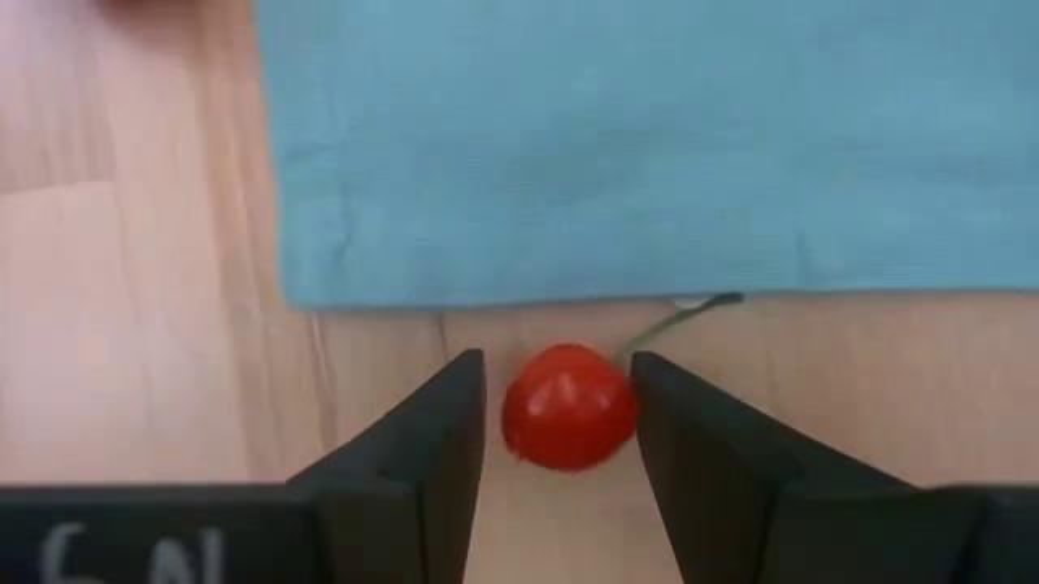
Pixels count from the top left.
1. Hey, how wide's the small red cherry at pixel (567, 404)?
2.4cm
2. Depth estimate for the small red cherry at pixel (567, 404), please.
9.8cm
